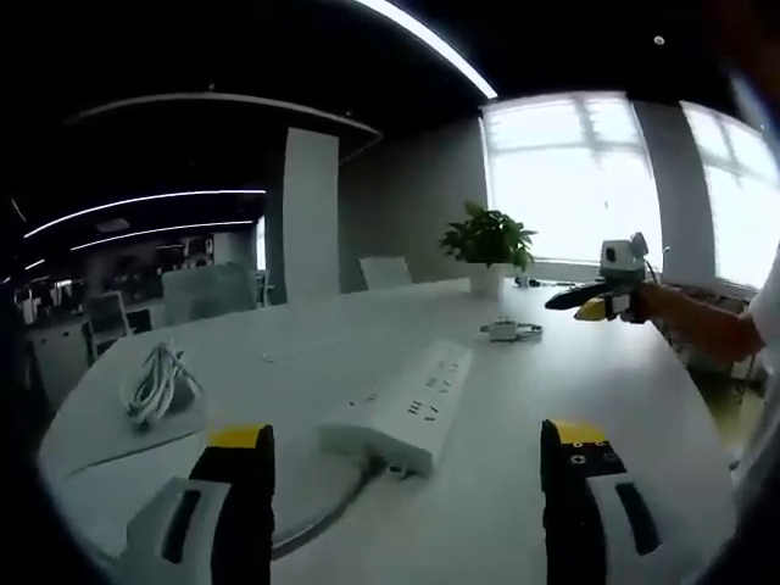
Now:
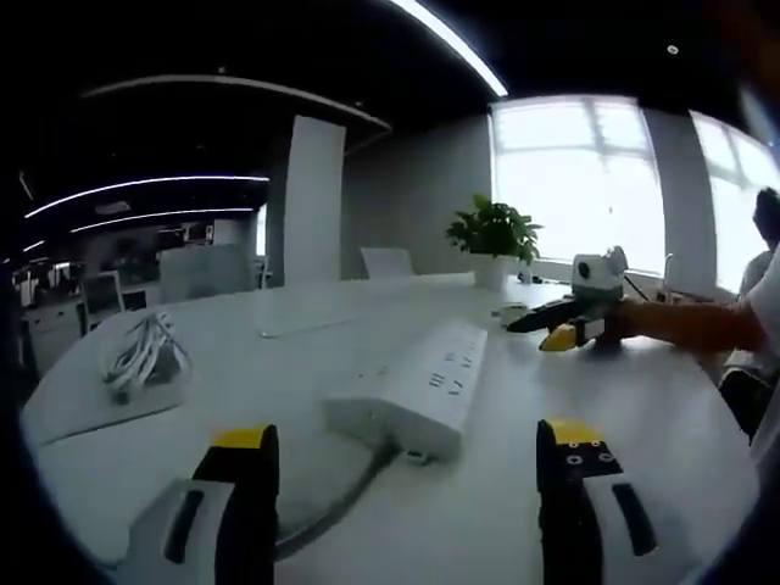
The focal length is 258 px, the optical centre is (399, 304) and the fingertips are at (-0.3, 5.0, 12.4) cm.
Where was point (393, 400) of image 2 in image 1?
[377, 427]
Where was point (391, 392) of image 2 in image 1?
[377, 418]
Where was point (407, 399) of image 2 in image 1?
[390, 425]
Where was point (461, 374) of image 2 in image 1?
[438, 400]
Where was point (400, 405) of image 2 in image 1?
[383, 432]
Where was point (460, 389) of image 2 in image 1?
[436, 415]
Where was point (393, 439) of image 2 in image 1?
[378, 457]
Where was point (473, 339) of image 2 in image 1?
[457, 360]
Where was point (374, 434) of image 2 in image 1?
[362, 453]
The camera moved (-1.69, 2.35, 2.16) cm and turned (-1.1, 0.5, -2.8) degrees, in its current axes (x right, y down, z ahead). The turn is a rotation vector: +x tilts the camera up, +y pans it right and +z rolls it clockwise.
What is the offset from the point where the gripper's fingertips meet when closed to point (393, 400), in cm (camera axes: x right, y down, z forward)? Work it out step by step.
In image 1: (377, 427)
Lens distortion: too large to triangulate
Estimated depth: about 13.4 cm
Right of the camera: about -0.4 cm
Down from the camera: about 5.2 cm
From the fingertips = (right, down, depth) - fingertips = (-0.4, 5.2, 13.4) - (-0.3, 5.0, 12.4) = (-0.1, 0.2, 1.0) cm
Would closing now pinch that exact spot? maybe
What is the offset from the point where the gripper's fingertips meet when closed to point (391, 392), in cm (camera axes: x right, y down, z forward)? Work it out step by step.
In image 1: (377, 418)
Lens distortion: too large to triangulate
Estimated depth: about 14.2 cm
Right of the camera: about -0.5 cm
Down from the camera: about 5.0 cm
From the fingertips = (right, down, depth) - fingertips = (-0.5, 5.0, 14.2) - (-0.3, 5.0, 12.4) = (-0.2, 0.0, 1.8) cm
Would closing now pinch that exact spot? no
